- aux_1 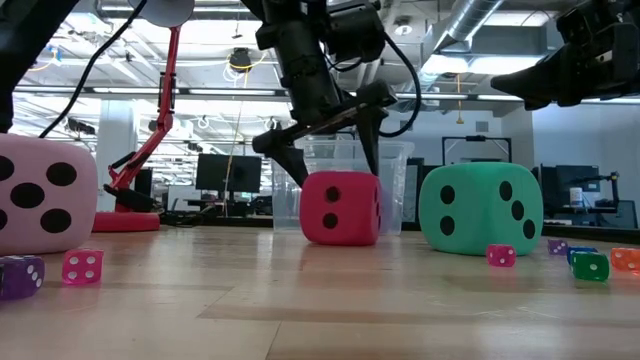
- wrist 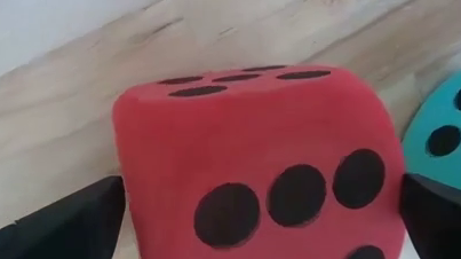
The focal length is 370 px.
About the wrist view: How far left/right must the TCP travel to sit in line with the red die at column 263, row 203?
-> left 0.1 inches
